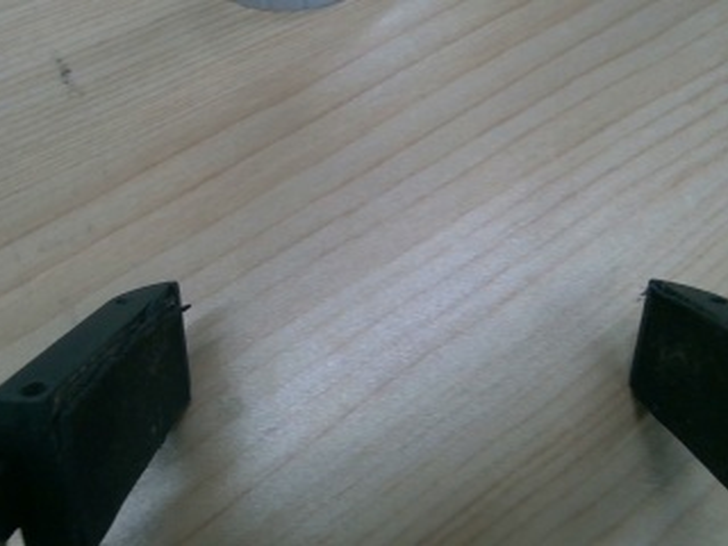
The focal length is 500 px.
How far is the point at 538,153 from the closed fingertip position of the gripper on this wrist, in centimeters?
5.0

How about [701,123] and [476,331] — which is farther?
[701,123]

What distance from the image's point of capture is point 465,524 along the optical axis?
0.291ft

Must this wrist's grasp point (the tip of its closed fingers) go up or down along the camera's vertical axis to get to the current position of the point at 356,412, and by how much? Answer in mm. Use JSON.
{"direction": "down", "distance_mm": 20}

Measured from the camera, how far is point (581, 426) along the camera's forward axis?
9.5cm

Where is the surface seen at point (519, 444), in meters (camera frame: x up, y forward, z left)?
(-0.033, 0.094, -0.029)

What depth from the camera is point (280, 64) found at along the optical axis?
13.0 cm

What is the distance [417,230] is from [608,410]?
0.053 m

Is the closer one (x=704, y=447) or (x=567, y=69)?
(x=704, y=447)

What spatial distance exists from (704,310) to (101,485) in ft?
0.287

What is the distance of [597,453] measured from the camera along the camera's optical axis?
0.093 metres

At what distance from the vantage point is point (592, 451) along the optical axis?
9.3 centimetres

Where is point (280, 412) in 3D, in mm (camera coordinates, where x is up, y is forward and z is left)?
(-27, 96, 16)

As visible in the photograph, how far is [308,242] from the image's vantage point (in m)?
0.110

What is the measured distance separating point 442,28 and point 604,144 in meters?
0.054

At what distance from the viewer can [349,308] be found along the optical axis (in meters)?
0.104

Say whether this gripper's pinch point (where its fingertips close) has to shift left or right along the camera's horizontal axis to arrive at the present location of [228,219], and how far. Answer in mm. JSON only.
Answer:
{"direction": "left", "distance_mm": 39}

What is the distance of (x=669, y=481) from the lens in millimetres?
91

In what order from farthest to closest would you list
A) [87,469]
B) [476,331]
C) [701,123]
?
[701,123], [476,331], [87,469]

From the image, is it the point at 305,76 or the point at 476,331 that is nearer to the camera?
the point at 476,331

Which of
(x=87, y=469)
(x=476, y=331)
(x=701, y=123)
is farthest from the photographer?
(x=701, y=123)

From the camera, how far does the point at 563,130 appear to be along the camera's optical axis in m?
0.122

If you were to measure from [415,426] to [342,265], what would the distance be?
0.121ft

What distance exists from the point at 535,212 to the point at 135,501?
102 mm

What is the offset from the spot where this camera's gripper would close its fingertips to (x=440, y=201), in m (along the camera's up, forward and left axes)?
(0.024, 0.001, -0.010)

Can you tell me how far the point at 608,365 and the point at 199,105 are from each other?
0.113 metres

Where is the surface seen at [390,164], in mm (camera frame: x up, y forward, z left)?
(26, 118, -6)
